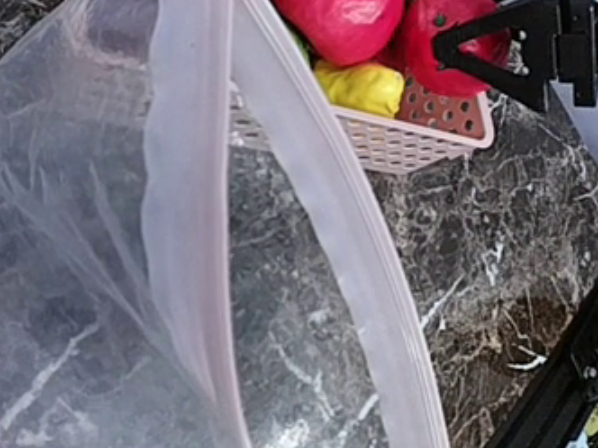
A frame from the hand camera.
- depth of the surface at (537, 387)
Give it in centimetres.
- 50.3 cm.
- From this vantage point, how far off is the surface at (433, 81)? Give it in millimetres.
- 388 mm.
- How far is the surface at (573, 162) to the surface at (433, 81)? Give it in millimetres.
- 339 mm.
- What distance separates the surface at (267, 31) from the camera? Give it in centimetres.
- 10.5 cm.
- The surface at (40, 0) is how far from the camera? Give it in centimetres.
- 34.2 cm.
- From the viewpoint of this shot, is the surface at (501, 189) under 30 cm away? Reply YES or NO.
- NO.
